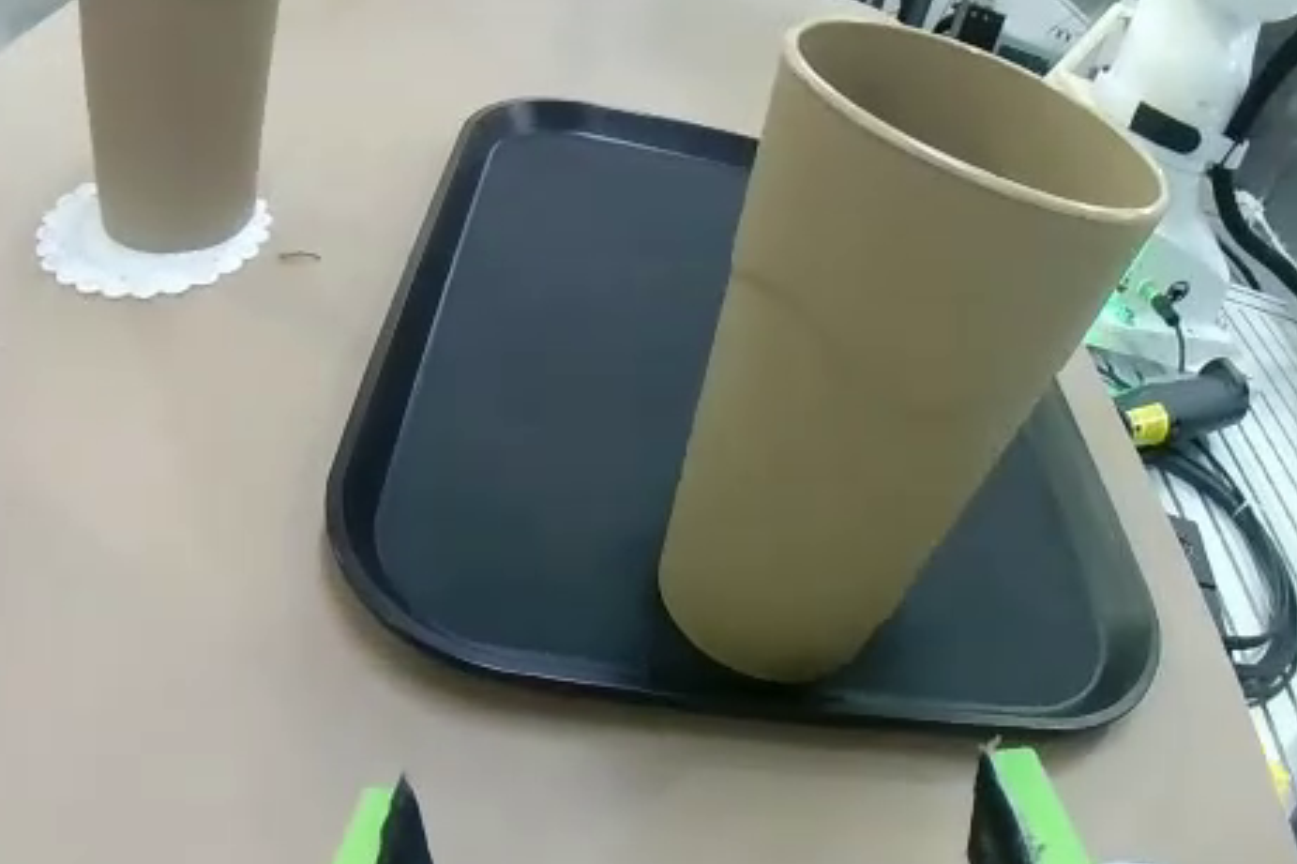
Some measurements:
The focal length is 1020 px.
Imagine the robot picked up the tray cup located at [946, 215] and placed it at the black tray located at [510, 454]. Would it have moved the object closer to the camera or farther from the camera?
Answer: farther
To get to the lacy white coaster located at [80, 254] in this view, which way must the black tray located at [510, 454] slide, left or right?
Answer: left
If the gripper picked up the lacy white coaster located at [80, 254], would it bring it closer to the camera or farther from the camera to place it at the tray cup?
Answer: closer
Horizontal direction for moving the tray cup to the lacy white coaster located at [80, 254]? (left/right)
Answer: left
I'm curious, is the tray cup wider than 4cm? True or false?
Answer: true
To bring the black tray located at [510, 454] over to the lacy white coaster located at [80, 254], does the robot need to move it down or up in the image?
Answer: up
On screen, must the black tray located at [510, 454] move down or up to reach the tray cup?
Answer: up
